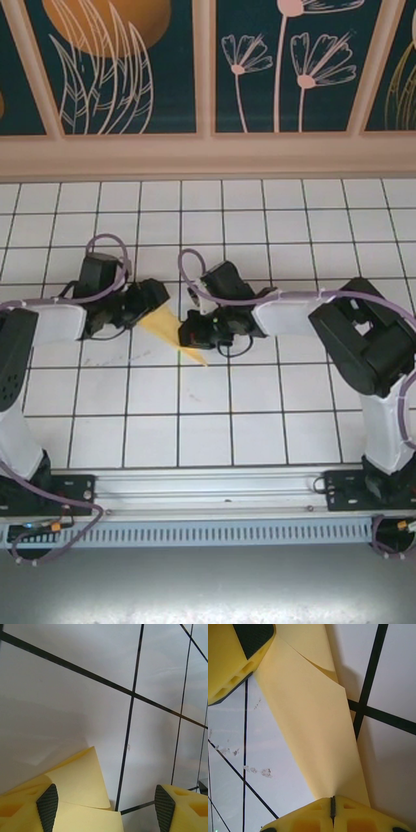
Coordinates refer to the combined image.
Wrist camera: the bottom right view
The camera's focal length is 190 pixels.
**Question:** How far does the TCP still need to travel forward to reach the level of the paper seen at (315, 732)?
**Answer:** Still 17 millimetres.

